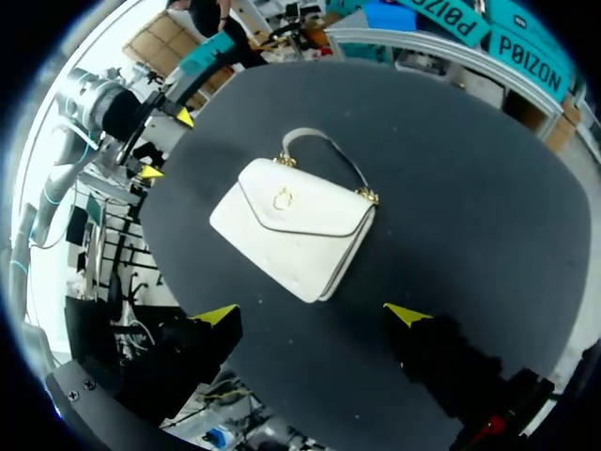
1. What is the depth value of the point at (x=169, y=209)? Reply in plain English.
Looks like 0.44 m.
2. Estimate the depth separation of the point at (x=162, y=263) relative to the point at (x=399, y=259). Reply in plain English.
Around 0.17 m, I think.
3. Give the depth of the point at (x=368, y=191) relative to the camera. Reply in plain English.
Looks like 0.25 m.
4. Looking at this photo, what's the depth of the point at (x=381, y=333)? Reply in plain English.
It's roughly 0.21 m from the lens.
